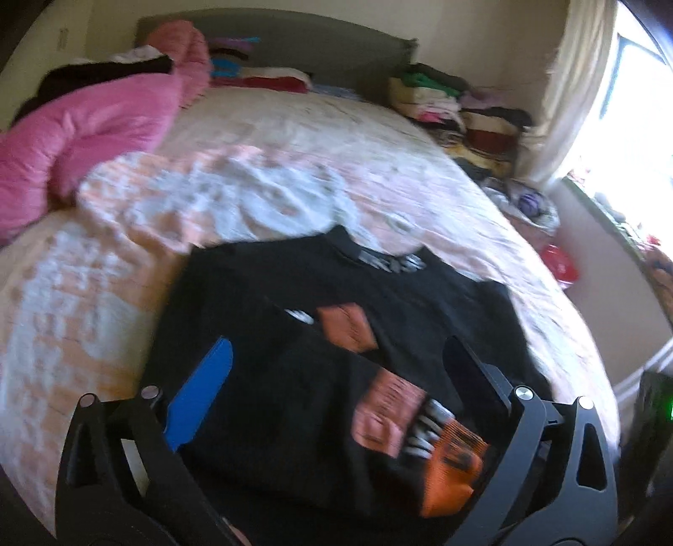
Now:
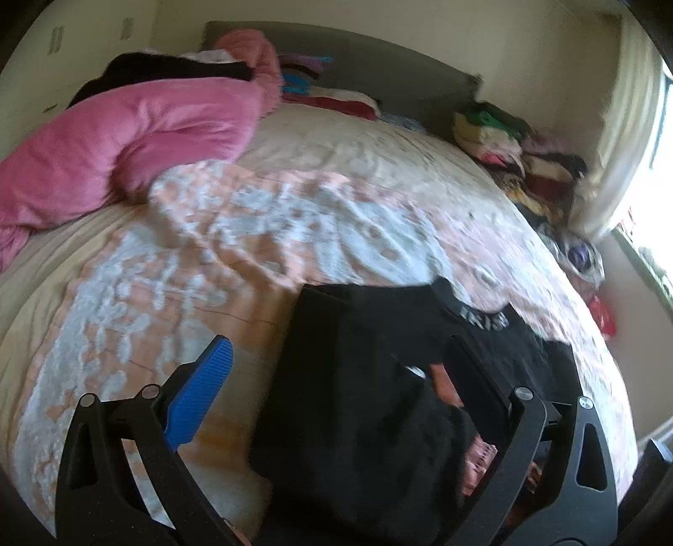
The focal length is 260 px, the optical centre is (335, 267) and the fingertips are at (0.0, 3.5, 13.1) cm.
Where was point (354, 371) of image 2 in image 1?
[225, 317]
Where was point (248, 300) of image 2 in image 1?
[149, 268]
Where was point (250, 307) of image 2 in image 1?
[150, 274]
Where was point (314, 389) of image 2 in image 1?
[188, 334]
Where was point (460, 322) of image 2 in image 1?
[360, 266]
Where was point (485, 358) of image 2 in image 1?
[391, 301]
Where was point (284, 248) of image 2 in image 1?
[184, 219]
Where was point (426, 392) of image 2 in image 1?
[306, 335]
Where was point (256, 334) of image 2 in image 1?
[153, 296]
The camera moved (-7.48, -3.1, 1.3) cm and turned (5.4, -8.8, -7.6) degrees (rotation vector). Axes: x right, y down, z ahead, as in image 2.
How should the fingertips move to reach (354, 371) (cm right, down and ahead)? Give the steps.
Match in image 1: (225, 317)
Lens distortion: too large to triangulate
Depth ≈ 18.6 cm
Right of the camera ≈ 1.4 cm
Down from the camera ≈ 7.9 cm
From the fingertips = (right, down, depth) − fingertips = (1.4, 7.9, 18.6) − (0.0, 3.5, 13.1) = (1.4, 4.4, 5.5) cm
Between the fingers? no
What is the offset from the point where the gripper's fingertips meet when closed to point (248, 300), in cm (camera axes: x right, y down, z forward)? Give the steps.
Match in image 1: (149, 268)
Lens distortion: too large to triangulate
Depth ≈ 22.8 cm
Right of the camera ≈ -8.0 cm
Down from the camera ≈ 3.0 cm
From the fingertips = (right, down, depth) − fingertips = (-8.0, 3.0, 22.8) − (0.0, 3.5, 13.1) = (-8.0, -0.5, 9.7) cm
Between the fingers? no
